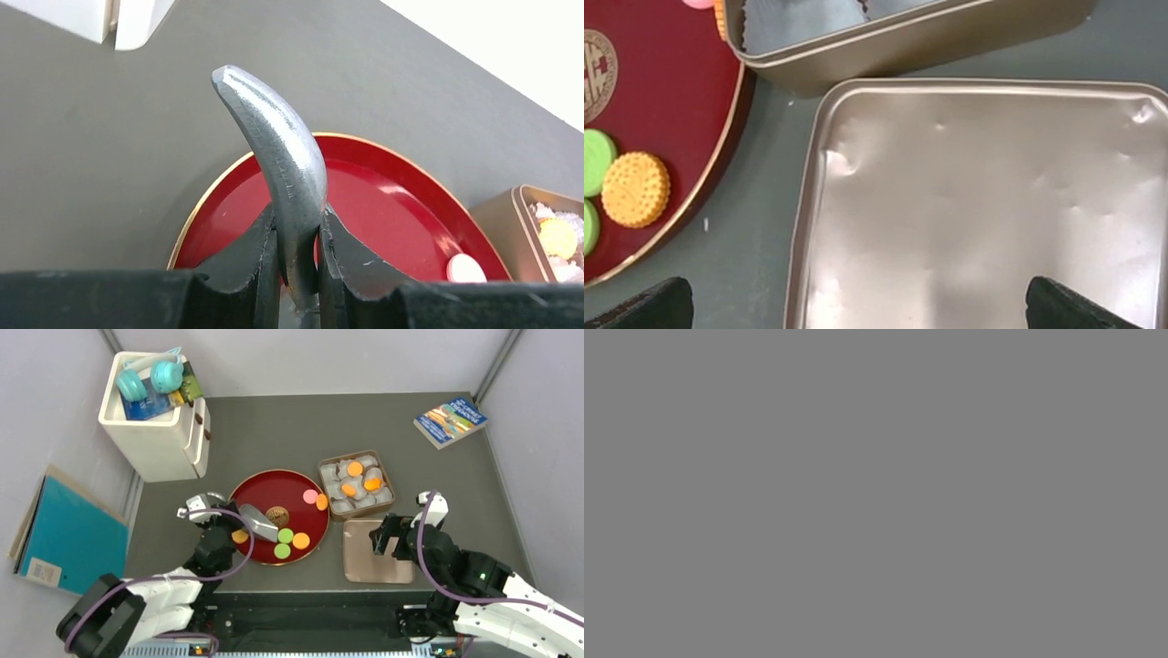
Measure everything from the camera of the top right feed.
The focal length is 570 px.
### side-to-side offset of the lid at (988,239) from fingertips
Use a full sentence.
To be in line with the lid at (988,239), the fingertips should slide 63 mm right.

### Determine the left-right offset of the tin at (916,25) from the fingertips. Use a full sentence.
The arm's lateral step to align the jaws with the tin at (916,25) is 25 mm right.

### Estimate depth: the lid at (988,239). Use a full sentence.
The lid at (988,239) has a depth from the camera of 289 mm.

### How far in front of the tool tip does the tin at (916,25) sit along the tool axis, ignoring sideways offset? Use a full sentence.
In the gripper's forward direction, the gap from the tips to the tin at (916,25) measures 160 mm.

